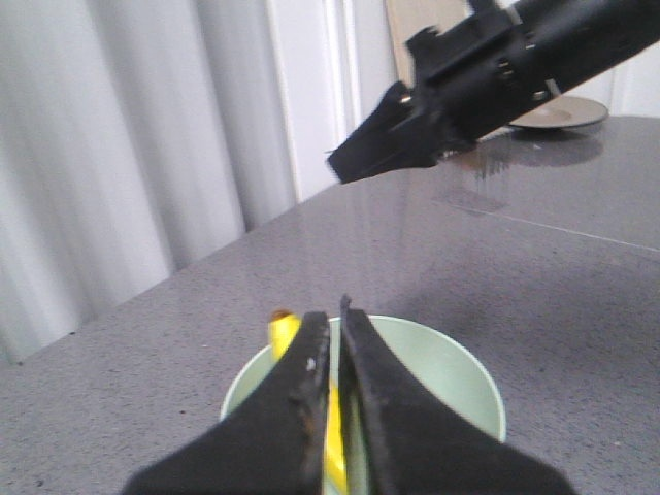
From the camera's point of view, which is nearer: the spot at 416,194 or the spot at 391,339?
The spot at 391,339
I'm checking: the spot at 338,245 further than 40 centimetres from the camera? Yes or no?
Yes
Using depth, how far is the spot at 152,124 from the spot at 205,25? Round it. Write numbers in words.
Fifteen centimetres
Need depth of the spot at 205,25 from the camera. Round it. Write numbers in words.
Sixty-eight centimetres
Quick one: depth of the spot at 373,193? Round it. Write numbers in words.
Ninety centimetres
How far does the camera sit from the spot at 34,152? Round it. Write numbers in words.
Fifty-seven centimetres
